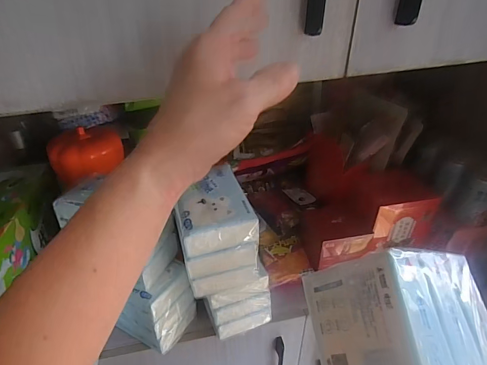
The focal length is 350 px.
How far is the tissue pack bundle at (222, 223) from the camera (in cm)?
50.5
